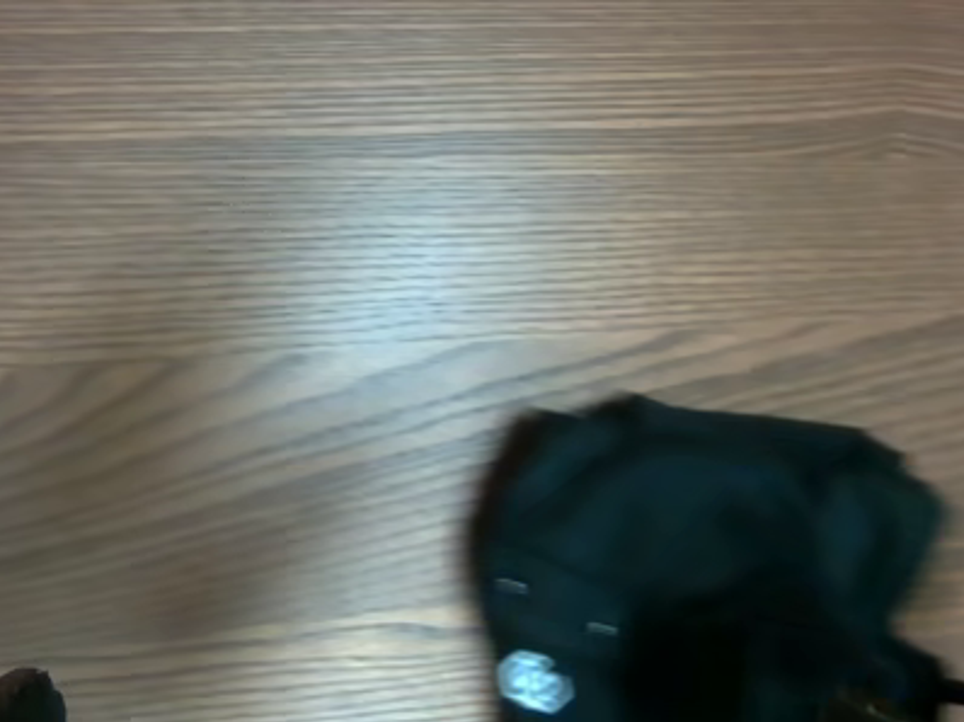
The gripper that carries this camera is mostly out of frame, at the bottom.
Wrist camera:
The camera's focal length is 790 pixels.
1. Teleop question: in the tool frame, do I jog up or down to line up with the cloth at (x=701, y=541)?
down
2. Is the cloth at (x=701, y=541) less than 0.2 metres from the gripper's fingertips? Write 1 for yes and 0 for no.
0
